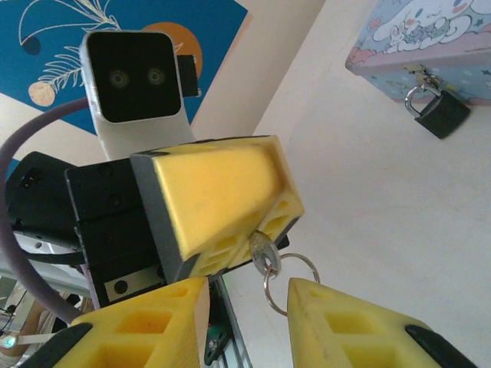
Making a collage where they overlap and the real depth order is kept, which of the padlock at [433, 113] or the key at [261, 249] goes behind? The padlock
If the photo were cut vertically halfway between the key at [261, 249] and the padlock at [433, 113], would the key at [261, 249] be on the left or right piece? Left
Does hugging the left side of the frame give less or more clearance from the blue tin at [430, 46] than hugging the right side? More
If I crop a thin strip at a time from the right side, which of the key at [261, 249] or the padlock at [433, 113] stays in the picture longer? The key
